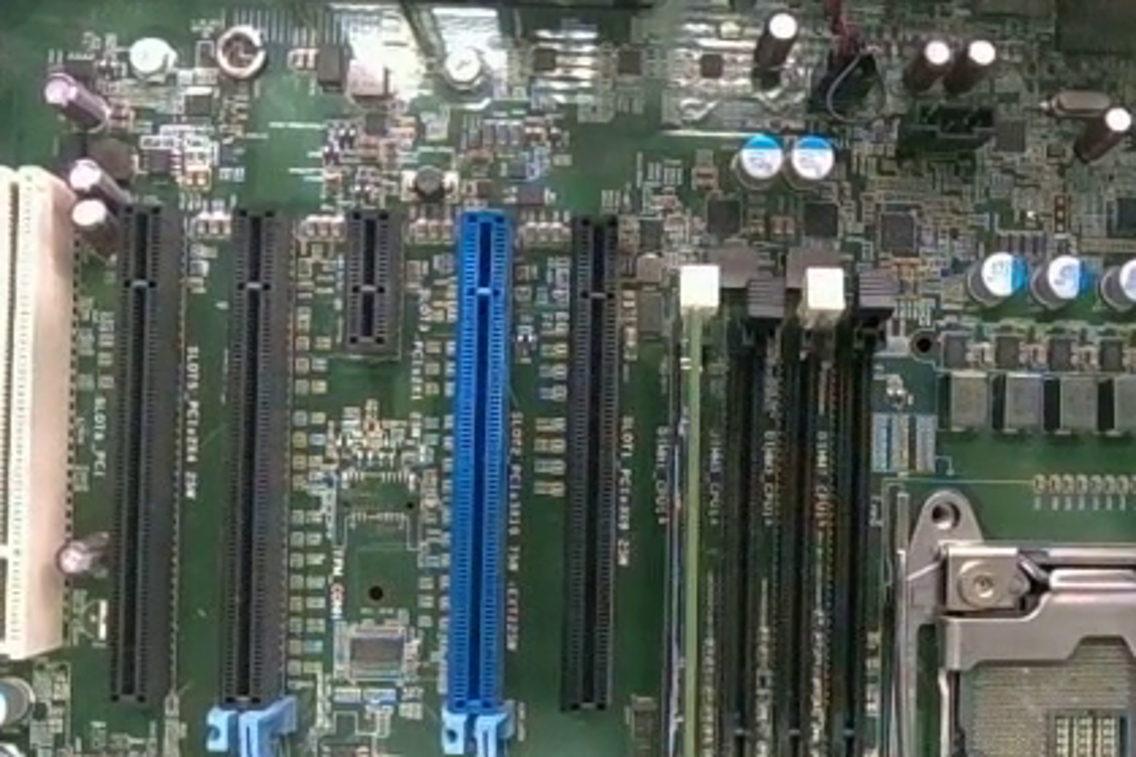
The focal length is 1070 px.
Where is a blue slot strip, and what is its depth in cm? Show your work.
Location: (483, 231)
Endpoints: (473, 746), (490, 212)
Size in the image = √((490 − 473)² + (746 − 212)²) = 534 px
Real size ≈ 9.7 cm
Distance from the camera = focal length × real size / size in the image = 1070 × 9.7 / 534 = 19.4 cm
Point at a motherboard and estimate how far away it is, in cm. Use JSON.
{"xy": [502, 457], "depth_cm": 19.9}
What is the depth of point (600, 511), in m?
0.202
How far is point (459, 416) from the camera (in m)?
0.196
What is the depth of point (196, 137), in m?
0.202
